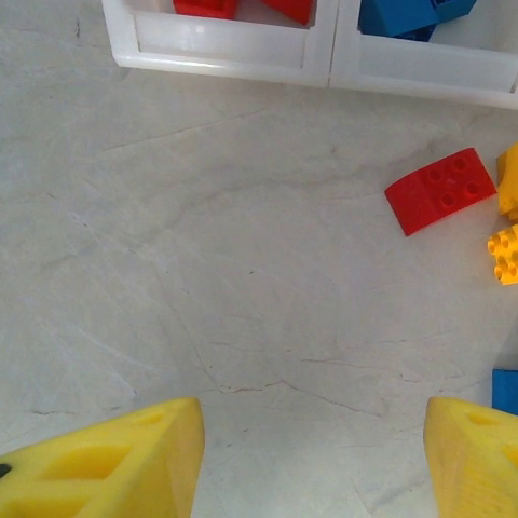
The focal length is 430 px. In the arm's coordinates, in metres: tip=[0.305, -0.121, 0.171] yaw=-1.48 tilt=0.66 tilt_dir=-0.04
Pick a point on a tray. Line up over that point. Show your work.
Tray: pixel (328, 67)
Going straight down, the gripper lands at: (288, 374)
Offset right in the image ≈ 0.021 m
Offset up in the image ≈ 0.167 m
Image right, in the arm's axes = (cos(yaw), sin(yaw)) = (cos(-1.48), sin(-1.48)) = (0.091, -0.996)
Image up, in the arm's axes = (-sin(yaw), cos(yaw)) = (0.996, 0.091)
Move = offset right * image right + offset up * image up = 0.021 * (0.091, -0.996) + 0.167 * (0.996, 0.091) = (0.168, -0.006) m
Target = tip + move = (0.305, -0.121) + (0.168, -0.006) = (0.473, -0.127) m
Distance to move = sqrt(0.168^2 + (-0.006)^2) = 0.168 m
Lined up to begin with (within 0.02 m)? 0.168 >= 0.02, so no
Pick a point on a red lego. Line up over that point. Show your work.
Red lego: pixel (441, 191)
Going straight down, the gripper lands at: (288, 374)
Offset right in the image ≈ 0.088 m
Offset up in the image ≈ 0.102 m
Image right, in the arm's axes = (cos(yaw), sin(yaw)) = (cos(-1.48), sin(-1.48)) = (0.091, -0.996)
Image up, in the arm's axes = (-sin(yaw), cos(yaw)) = (0.996, 0.091)
Move = offset right * image right + offset up * image up = 0.088 * (0.091, -0.996) + 0.102 * (0.996, 0.091) = (0.110, -0.078) m
Target = tip + move = (0.305, -0.121) + (0.110, -0.078) = (0.415, -0.199) m
Distance to move = sqrt(0.110^2 + (-0.078)^2) = 0.135 m
Lined up to begin with (within 0.02 m)? 0.135 >= 0.02, so no
